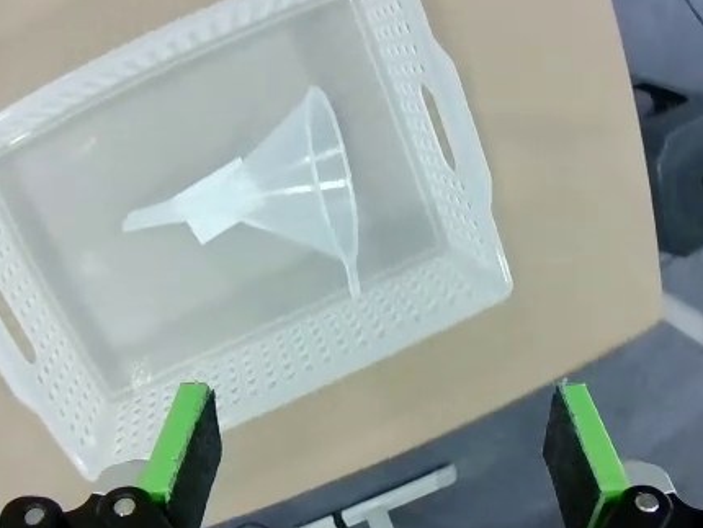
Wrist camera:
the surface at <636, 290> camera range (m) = 0.467
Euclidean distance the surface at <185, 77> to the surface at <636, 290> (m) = 0.390
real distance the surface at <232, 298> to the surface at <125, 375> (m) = 0.096
